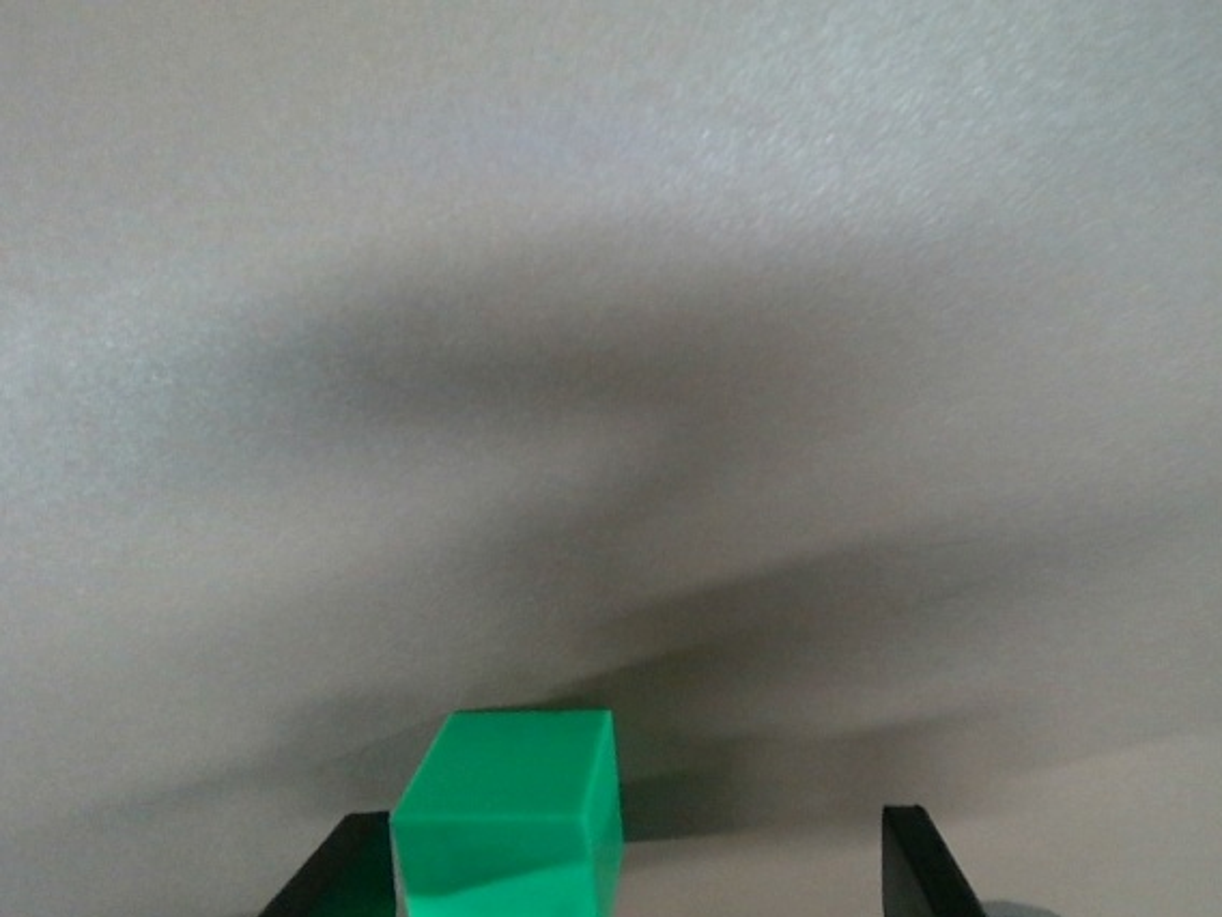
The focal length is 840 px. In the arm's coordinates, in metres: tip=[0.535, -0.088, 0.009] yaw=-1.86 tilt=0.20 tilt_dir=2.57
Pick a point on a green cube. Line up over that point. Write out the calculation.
Green cube: pixel (508, 812)
Where the gripper would land: (647, 774)
Error right in the picture ≈ -0.019 m
Error up in the picture ≈ 0.016 m, after correcting for the viewing angle (in raw pixels, the point is below the landing spot)
Picture right, in the arm's axes = (cos(yaw), sin(yaw)) = (cos(-1.86), sin(-1.86)) = (-0.285, -0.958)
Picture up, in the arm's axes = (-sin(yaw), cos(yaw)) = (0.958, -0.285)
Move = error right × picture right + error up × picture up = -0.019 × (-0.285, -0.958) + 0.016 × (0.958, -0.285) = (0.021, 0.014) m
Target = tip + move = (0.535, -0.088) + (0.021, 0.014) = (0.556, -0.074) m
Length of the move = √(0.021² + 0.014²) = 0.025 m
Lined up before moving (within 0.02 m)? 0.025 ≥ 0.02, so no
